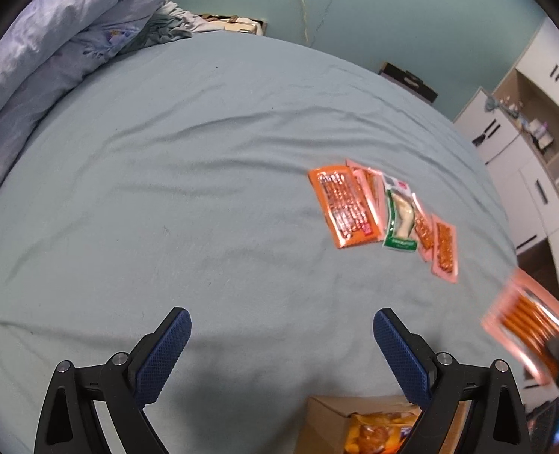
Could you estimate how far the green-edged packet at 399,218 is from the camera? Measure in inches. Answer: I'd estimate 12.2in.
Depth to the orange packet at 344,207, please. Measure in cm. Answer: Looks like 28.6cm.
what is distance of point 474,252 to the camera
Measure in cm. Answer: Approximately 33.7cm.
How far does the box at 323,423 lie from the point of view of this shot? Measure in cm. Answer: I'd estimate 13.5cm.
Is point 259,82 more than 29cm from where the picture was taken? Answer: yep
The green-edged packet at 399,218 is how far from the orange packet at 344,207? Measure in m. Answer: I get 0.097m.
